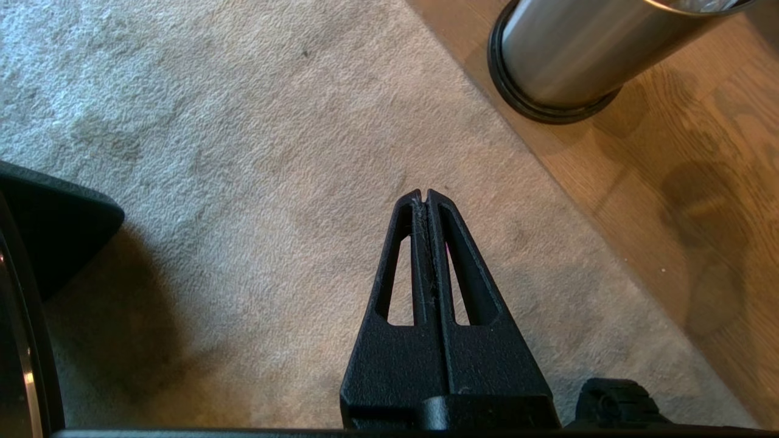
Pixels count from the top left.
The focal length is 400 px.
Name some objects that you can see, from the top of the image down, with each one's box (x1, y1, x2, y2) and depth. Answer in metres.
beige carpet: [0, 0, 754, 427], 0.645 m
stainless steel trash can: [487, 0, 756, 124], 0.522 m
black plastic object: [487, 0, 621, 124], 0.636 m
black plastic object: [0, 161, 124, 300], 0.505 m

